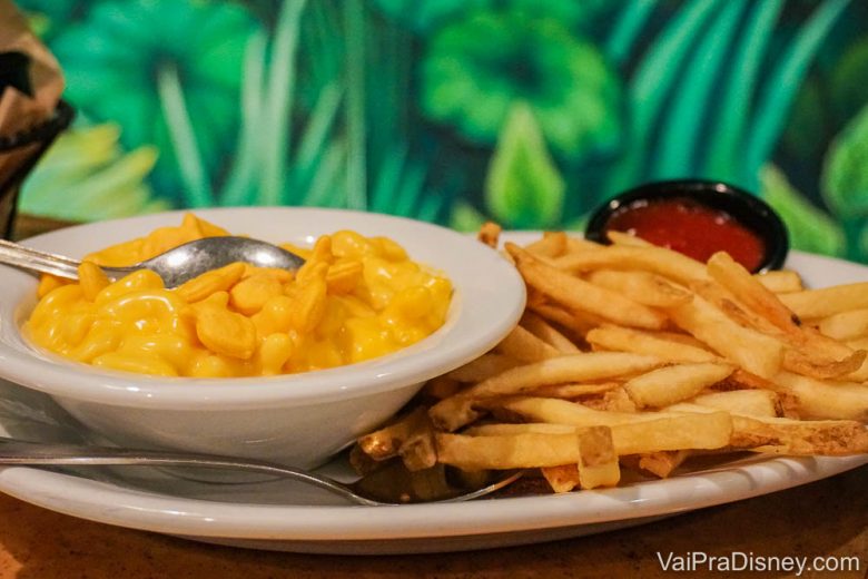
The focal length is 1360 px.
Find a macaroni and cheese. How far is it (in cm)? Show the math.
Location: (240, 307)
Edges: (27, 324), (451, 294)
Apparent span = √((451 - 27)² + (324 - 294)²) = 425 px
Physical span ≈ 11.1 cm
Depth = focal length × physical span / apparent span = 1360 × 11.1 / 425 = 35.5 cm
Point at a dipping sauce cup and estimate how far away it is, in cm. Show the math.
Location: (697, 222)
Edges: (599, 208), (788, 237)
Apparent span = √((788 - 599)² + (237 - 208)²) = 191 px
Physical span ≈ 6.9 cm
Depth = focal length × physical span / apparent span = 1360 × 6.9 / 191 = 49.1 cm
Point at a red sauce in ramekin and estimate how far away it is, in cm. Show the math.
Location: (690, 229)
Edges: (615, 212), (765, 248)
Apparent span = √((765 - 615)² + (248 - 212)²) = 154 px
Physical span ≈ 5.5 cm
Depth = focal length × physical span / apparent span = 1360 × 5.5 / 154 = 48.6 cm
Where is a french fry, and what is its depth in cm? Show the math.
Location: (633, 432)
Edges: (437, 448), (765, 439)
Apparent span = √((765 - 437)² + (448 - 439)²) = 328 px
Physical span ≈ 8.1 cm
Depth = focal length × physical span / apparent span = 1360 × 8.1 / 328 = 33.6 cm
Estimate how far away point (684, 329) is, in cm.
37.5
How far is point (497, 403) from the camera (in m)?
0.362
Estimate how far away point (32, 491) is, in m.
0.332
